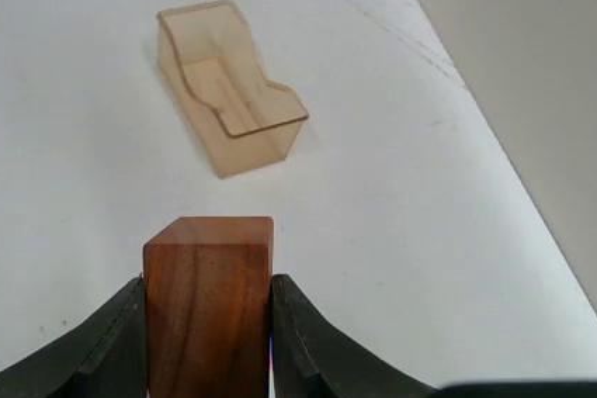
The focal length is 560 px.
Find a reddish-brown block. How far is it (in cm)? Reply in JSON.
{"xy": [208, 266], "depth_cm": 13.0}
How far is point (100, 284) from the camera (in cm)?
43.5
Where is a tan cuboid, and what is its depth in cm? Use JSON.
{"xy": [246, 118], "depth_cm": 55.2}
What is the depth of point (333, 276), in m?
0.477
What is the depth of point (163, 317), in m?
0.133
